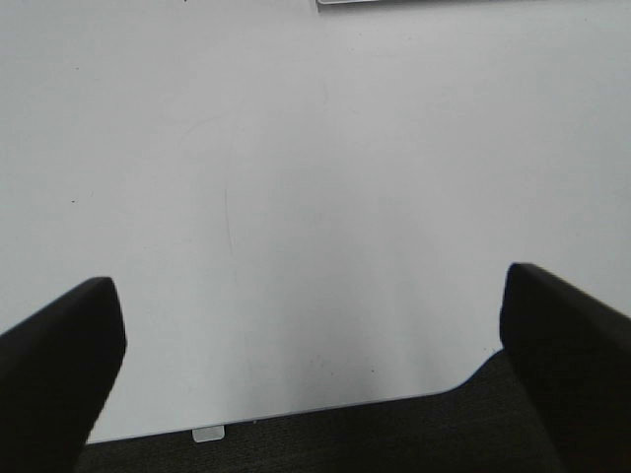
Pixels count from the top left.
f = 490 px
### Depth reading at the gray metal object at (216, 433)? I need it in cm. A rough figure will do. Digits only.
32

